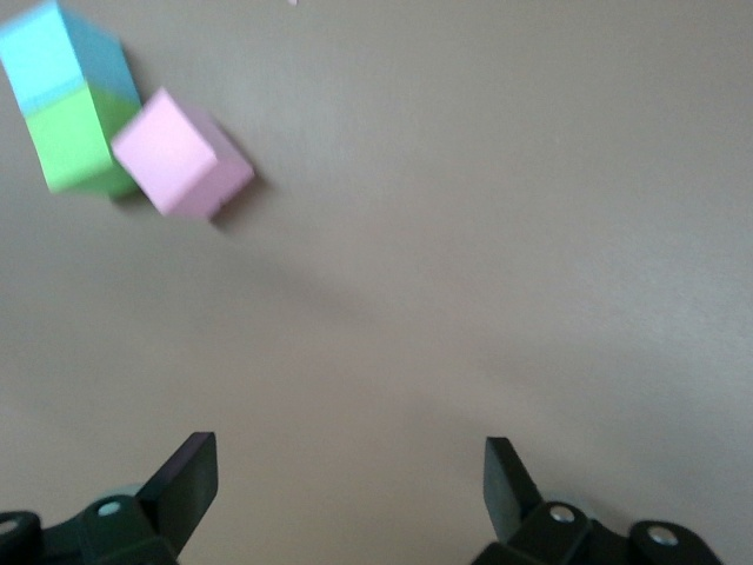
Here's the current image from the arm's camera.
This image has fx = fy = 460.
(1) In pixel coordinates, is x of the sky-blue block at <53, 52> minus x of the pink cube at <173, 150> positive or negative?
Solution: negative
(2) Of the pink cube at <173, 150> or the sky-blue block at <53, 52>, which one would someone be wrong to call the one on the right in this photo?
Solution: the sky-blue block
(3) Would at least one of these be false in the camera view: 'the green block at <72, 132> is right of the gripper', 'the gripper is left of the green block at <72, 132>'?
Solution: yes
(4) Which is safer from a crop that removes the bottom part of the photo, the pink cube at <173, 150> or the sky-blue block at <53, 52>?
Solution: the sky-blue block
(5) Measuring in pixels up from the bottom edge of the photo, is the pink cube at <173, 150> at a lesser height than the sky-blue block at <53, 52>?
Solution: yes
